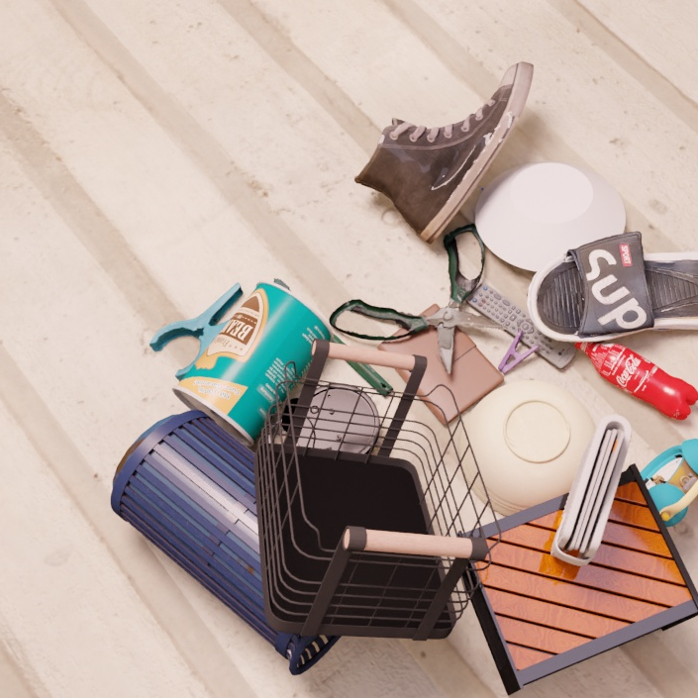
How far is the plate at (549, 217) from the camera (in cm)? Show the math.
Edges: (485, 245), (613, 187)
Real size across the view ≈ 16.1 cm
Size in the image = sqrt((613 - 485)^2 + (245 - 187)^2) = 141 px
Focal length ≈ 910 px
Depth = focal length * real size / size in the image = 910 * 16.1 / 141 = 103.9 cm
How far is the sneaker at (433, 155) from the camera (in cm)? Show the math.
Edges: (528, 62), (407, 223)
Real size across the view ≈ 22.9 cm
Size in the image = sqrt((528 - 407)^2 + (223 - 62)^2) = 201 px
Depth = focal length * real size / size in the image = 910 * 22.9 / 201 = 103.7 cm
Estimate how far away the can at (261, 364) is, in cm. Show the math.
Edges: (297, 297), (209, 416)
Real size across the view ≈ 15.4 cm
Size in the image = sqrt((297 - 209)^2 + (416 - 297)^2) = 148 px
Depth = focal length * real size / size in the image = 910 * 15.4 / 148 = 94.7 cm
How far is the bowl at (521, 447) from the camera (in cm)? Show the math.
Edges: (476, 464), (594, 421)
Real size across the view ≈ 12.9 cm
Size in the image = sqrt((594 - 476)^2 + (464 - 421)^2) = 126 px
Depth = focal length * real size / size in the image = 910 * 12.9 / 126 = 93.2 cm
